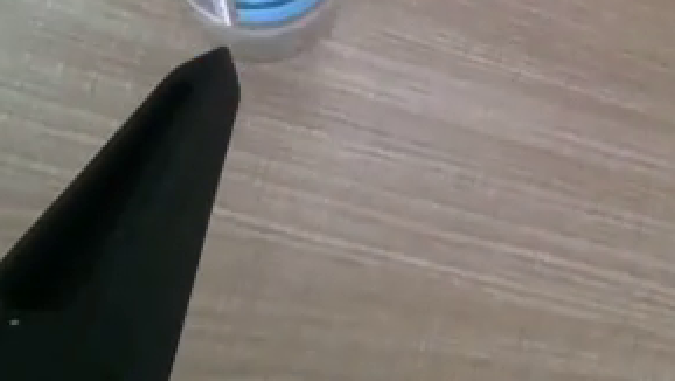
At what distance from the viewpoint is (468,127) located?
1.095 feet

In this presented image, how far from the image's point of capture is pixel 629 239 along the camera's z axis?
33.3 cm

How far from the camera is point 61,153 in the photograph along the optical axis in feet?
1.057

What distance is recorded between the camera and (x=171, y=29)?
0.330m

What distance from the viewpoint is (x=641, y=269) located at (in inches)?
13.09

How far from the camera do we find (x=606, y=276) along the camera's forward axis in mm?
331

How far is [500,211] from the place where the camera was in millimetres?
331

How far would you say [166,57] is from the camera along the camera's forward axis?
1.076 feet
